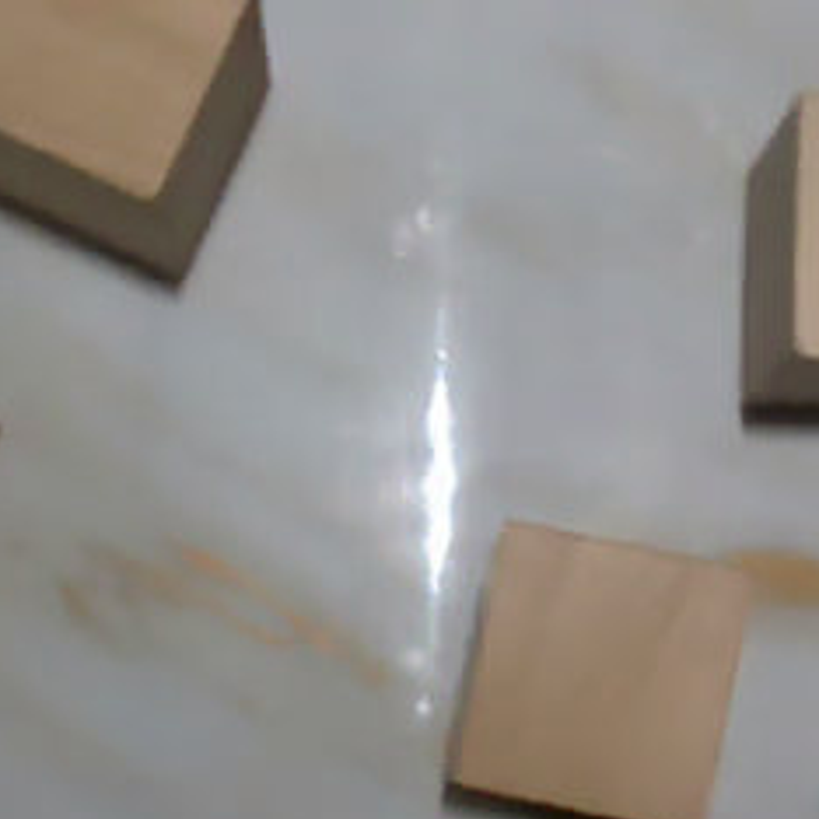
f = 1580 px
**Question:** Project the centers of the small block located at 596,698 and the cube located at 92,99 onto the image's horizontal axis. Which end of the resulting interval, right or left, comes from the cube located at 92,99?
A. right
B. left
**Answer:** B. left

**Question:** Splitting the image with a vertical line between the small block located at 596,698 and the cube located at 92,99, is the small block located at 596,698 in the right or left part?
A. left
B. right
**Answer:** B. right

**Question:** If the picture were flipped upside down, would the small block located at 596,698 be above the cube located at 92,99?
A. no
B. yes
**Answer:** B. yes

